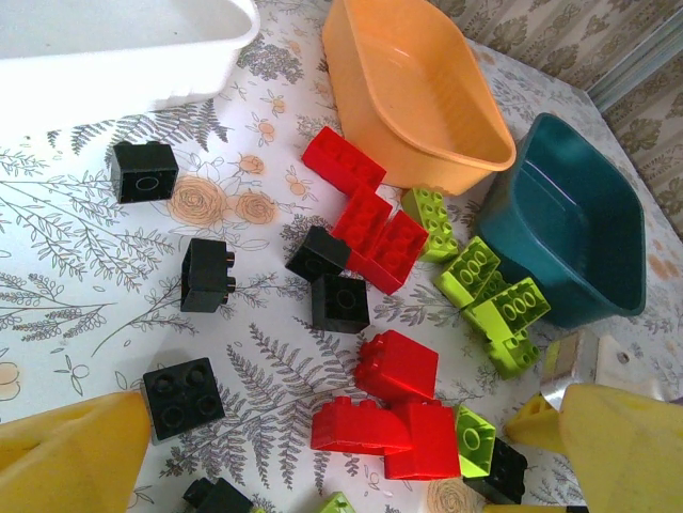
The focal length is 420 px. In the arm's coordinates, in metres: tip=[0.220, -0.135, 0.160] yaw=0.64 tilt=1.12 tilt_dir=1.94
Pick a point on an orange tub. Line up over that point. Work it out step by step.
Orange tub: pixel (416, 104)
Where the gripper would land: (212, 478)
Gap right in the image ≈ 0.160 m
Gap up in the image ≈ 0.379 m
Image right, in the arm's axes = (cos(yaw), sin(yaw)) = (cos(0.64), sin(0.64)) = (0.802, 0.597)
Image up, in the arm's axes = (-sin(yaw), cos(yaw)) = (-0.597, 0.802)
Move = gap right × image right + gap up × image up = 0.160 × (0.802, 0.597) + 0.379 × (-0.597, 0.802) = (-0.098, 0.399) m
Target = tip + move = (0.220, -0.135) + (-0.098, 0.399) = (0.122, 0.264) m
Distance to move = √((-0.098)² + 0.399²) = 0.411 m
Lined up already (within 0.02 m)? 0.411 ≥ 0.02, so no
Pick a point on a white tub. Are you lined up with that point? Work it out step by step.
White tub: pixel (83, 61)
Where the gripper would land: (212, 478)
Gap right in the image ≈ -0.108 m
Gap up in the image ≈ 0.174 m
Image right, in the arm's axes = (cos(yaw), sin(yaw)) = (cos(0.64), sin(0.64)) = (0.802, 0.597)
Image up, in the arm's axes = (-sin(yaw), cos(yaw)) = (-0.597, 0.802)
Move = gap right × image right + gap up × image up = -0.108 × (0.802, 0.597) + 0.174 × (-0.597, 0.802) = (-0.190, 0.075) m
Target = tip + move = (0.220, -0.135) + (-0.190, 0.075) = (0.030, -0.060) m
Distance to move = √((-0.190)² + 0.075²) = 0.204 m
Lined up (within 0.02 m)? 0.204 ≥ 0.02, so no
